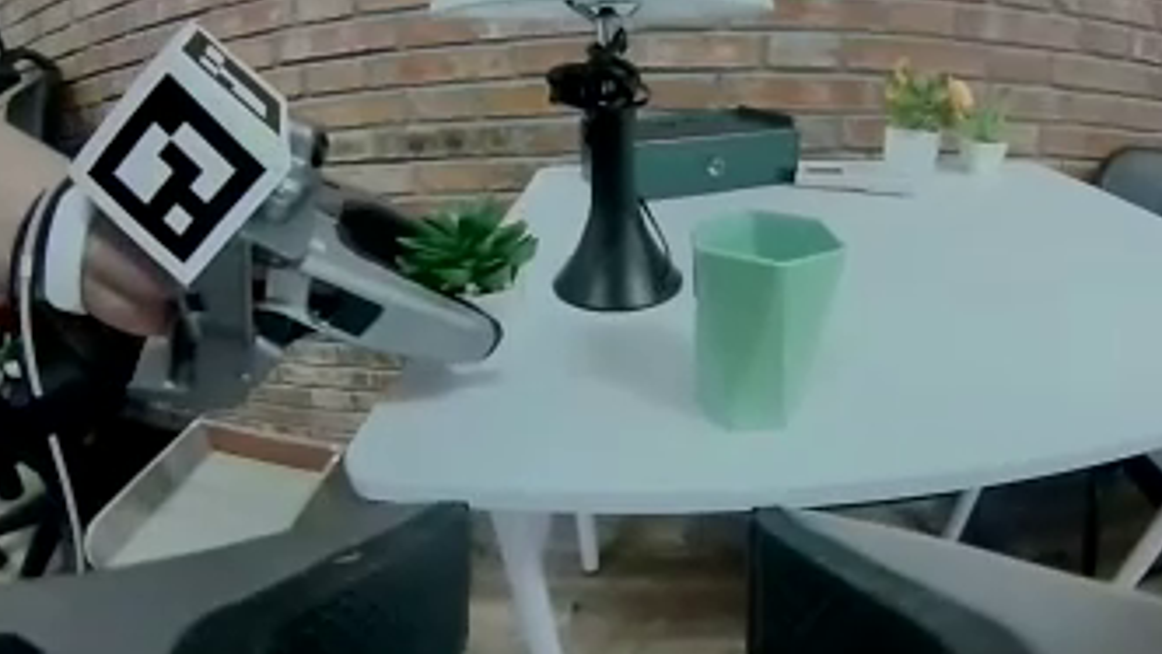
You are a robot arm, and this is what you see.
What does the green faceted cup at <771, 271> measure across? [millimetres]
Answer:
55
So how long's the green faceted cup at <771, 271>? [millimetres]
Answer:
104
